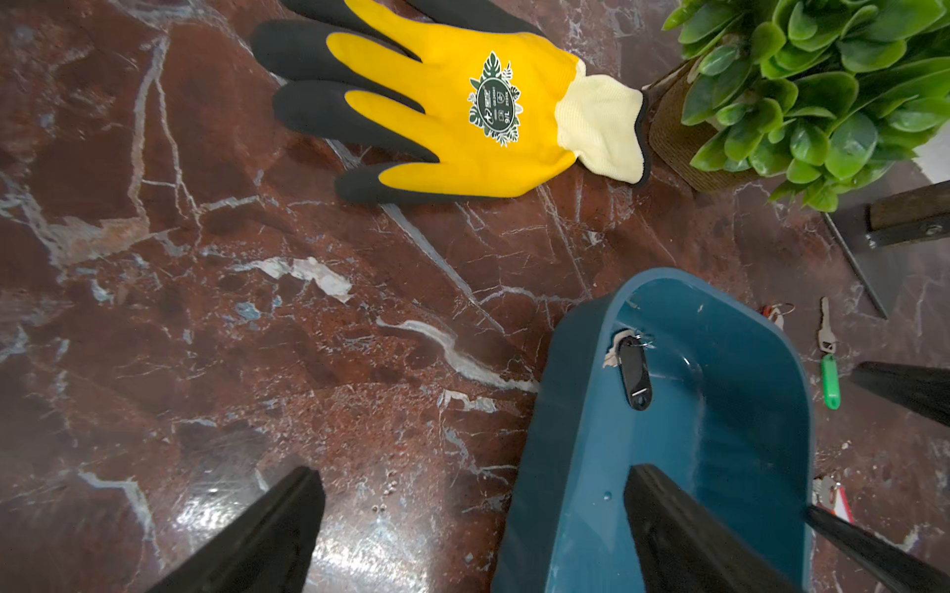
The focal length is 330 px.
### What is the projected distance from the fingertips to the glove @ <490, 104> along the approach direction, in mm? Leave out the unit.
162

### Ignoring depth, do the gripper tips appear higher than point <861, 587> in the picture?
Yep

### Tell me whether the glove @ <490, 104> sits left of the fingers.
Nope

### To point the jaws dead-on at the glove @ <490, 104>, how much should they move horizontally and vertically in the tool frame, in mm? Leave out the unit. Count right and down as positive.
10, -94

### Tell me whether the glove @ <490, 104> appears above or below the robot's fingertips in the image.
Above

